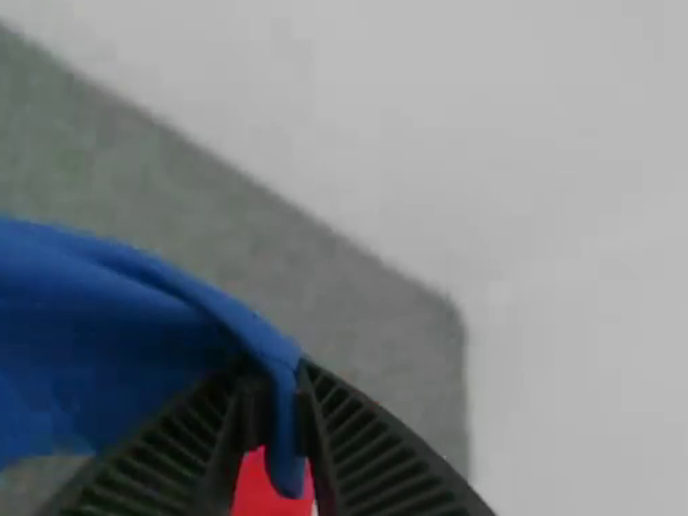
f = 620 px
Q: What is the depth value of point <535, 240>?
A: 689 millimetres.
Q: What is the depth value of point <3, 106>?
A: 432 millimetres.
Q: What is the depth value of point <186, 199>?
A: 513 millimetres.
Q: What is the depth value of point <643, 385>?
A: 569 millimetres.
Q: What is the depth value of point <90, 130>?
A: 475 millimetres.
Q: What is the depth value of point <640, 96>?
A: 536 millimetres.
